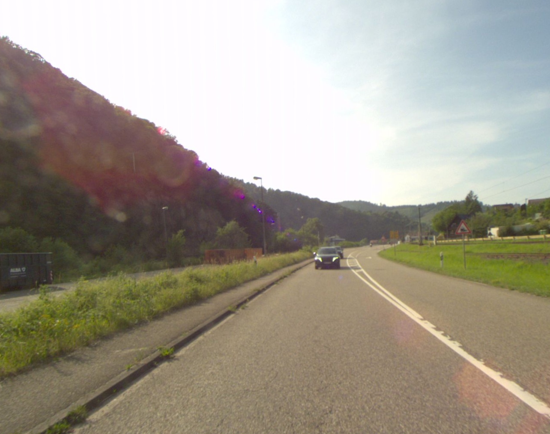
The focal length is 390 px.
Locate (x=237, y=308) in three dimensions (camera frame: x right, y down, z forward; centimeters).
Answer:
(-95, 251, 1059)

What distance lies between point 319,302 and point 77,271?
3930cm

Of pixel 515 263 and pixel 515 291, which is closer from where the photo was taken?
pixel 515 291

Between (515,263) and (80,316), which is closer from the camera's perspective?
(80,316)

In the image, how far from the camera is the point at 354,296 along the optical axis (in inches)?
514

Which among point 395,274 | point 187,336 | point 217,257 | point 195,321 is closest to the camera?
point 187,336

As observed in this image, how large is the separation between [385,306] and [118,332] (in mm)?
6838

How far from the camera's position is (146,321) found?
8555 mm

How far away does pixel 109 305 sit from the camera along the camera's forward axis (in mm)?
7839

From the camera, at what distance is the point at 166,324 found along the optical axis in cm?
872

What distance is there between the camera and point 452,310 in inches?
377

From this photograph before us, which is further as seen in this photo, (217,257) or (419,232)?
(419,232)

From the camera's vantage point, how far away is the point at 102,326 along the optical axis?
7558 millimetres

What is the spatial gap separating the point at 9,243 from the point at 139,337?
44.1 m

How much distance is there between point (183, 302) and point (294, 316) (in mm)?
3109

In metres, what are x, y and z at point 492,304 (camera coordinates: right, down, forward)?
(6.16, 2.43, 10.20)

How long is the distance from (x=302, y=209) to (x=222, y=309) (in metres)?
56.4

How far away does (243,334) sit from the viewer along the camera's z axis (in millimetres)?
7688

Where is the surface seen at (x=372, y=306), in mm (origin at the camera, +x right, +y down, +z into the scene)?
(2820, 2535, 10657)

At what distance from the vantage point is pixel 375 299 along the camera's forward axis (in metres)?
12.1

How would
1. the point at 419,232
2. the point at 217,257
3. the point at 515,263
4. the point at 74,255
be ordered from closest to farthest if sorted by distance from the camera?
1. the point at 515,263
2. the point at 74,255
3. the point at 217,257
4. the point at 419,232

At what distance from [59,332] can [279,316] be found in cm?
497

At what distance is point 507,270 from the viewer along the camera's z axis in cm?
1785
